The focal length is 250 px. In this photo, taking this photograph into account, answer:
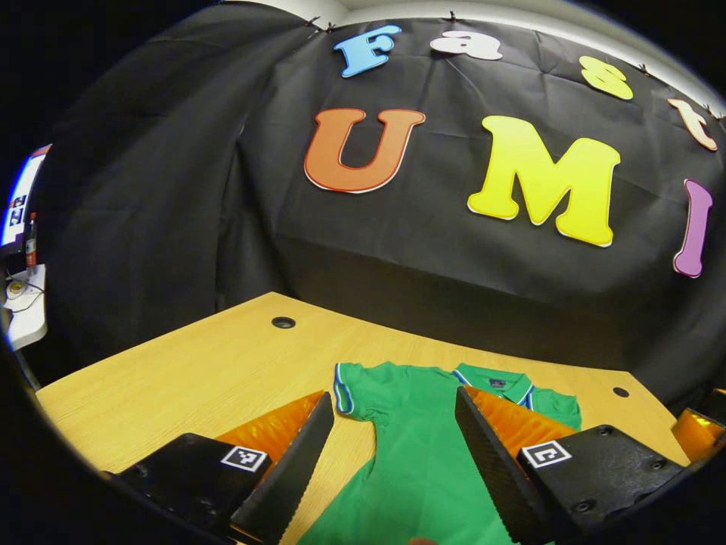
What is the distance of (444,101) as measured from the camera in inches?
17.50

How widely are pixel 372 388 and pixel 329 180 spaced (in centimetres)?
52.0

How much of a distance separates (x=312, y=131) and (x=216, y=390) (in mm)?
711

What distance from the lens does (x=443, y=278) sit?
1.680ft

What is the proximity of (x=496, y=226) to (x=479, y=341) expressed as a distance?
30.8cm

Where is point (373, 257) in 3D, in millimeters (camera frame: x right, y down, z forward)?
(25, -38, 549)

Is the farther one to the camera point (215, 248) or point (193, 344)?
point (215, 248)

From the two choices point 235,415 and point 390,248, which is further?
point 390,248

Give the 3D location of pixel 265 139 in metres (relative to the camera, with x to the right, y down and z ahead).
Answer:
(-0.289, -0.430, 0.558)

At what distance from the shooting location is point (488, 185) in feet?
1.465

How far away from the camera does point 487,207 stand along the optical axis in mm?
456

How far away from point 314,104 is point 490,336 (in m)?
0.864

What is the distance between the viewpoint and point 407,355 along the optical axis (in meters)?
0.445

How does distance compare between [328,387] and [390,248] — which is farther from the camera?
[390,248]

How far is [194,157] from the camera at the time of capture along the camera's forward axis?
502mm

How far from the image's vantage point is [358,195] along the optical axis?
0.540 metres

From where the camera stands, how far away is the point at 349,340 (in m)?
0.474

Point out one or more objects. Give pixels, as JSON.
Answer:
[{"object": "green polo shirt", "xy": [422, 469]}]
